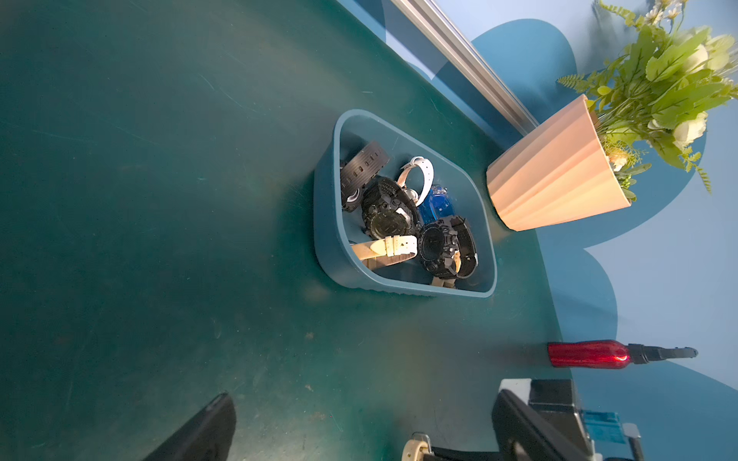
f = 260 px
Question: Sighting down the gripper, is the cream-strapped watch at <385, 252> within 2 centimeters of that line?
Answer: No

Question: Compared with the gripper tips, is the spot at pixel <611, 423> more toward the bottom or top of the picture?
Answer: The spot at pixel <611, 423> is closer to the bottom edge than the gripper tips.

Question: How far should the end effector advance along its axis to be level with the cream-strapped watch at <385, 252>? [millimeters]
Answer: About 139 millimeters along the axis.

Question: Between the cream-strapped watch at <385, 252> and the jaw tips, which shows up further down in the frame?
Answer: The jaw tips are further down in the frame.

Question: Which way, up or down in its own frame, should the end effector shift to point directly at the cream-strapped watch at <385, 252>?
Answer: The gripper should go down.

